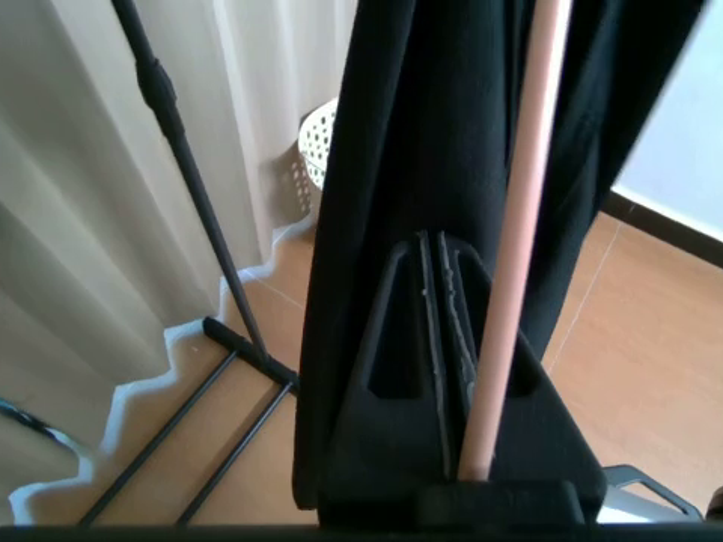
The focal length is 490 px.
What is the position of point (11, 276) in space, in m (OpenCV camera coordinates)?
(-0.494, 0.007, 0.722)

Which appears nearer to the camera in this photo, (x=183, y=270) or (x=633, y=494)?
(x=633, y=494)

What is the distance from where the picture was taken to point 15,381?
82.9cm

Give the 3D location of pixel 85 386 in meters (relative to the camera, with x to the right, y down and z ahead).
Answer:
(-0.523, 0.219, 0.963)

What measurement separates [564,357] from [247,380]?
0.782m

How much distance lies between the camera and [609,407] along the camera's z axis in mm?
1122

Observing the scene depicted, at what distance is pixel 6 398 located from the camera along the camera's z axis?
32.99 inches

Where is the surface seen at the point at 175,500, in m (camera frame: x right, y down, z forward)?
(-0.386, 0.480, 1.044)

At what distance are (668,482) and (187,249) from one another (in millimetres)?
1151

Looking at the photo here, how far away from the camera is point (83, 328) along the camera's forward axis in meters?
0.878

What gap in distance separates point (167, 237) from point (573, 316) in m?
0.995

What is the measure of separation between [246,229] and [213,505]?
60.0 centimetres

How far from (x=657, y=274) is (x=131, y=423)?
1410 millimetres

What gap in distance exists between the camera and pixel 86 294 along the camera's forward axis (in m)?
0.841

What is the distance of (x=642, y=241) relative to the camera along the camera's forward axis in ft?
4.583

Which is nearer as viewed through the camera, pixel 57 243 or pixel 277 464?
pixel 57 243

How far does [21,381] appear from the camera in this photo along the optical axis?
0.840 m

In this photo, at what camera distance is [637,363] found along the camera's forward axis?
1.180 meters

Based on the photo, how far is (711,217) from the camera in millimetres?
1265

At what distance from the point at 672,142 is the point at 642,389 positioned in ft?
2.069
